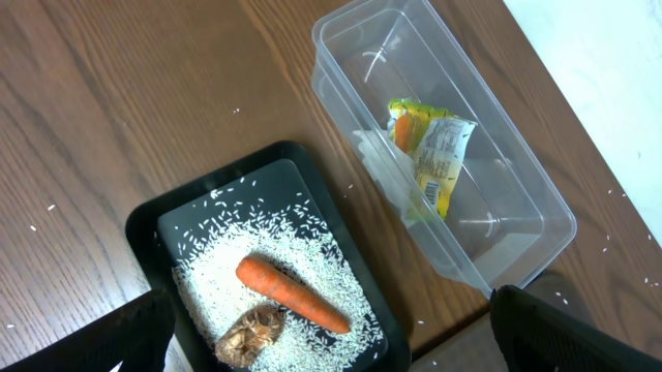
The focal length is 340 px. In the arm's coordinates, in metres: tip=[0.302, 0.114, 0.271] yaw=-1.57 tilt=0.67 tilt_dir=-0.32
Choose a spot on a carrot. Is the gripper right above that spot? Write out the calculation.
Carrot: pixel (259, 274)
Going straight down, the gripper lands at: (268, 260)
Error right in the picture ≈ -0.010 m
Error up in the picture ≈ -0.013 m
Picture right, in the arm's axes = (cos(yaw), sin(yaw)) = (cos(-1.57), sin(-1.57)) = (0.001, -1.000)
Picture up, in the arm's axes = (-sin(yaw), cos(yaw)) = (1.000, 0.001)
Move = error right × picture right + error up × picture up = -0.010 × (0.001, -1.000) + (-0.013) × (1.000, 0.001) = (-0.013, 0.010) m
Goal = tip + move = (0.302, 0.114) + (-0.013, 0.010) = (0.289, 0.124) m
Distance to move = √((-0.013)² + 0.010²) = 0.016 m
Lined up (within 0.02 m)? 0.016 < 0.02, so yes
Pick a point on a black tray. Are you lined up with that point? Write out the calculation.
Black tray: pixel (155, 256)
Going straight down, the gripper lands at: (268, 260)
Error right in the picture ≈ -0.112 m
Error up in the picture ≈ 0.003 m
Picture right, in the arm's axes = (cos(yaw), sin(yaw)) = (cos(-1.57), sin(-1.57)) = (0.001, -1.000)
Picture up, in the arm's axes = (-sin(yaw), cos(yaw)) = (1.000, 0.001)
Move = error right × picture right + error up × picture up = -0.112 × (0.001, -1.000) + 0.003 × (1.000, 0.001) = (0.003, 0.112) m
Goal = tip + move = (0.302, 0.114) + (0.003, 0.112) = (0.305, 0.226) m
Distance to move = √(0.003² + 0.112²) = 0.112 m
Lined up (within 0.02 m)? 0.112 ≥ 0.02, so no
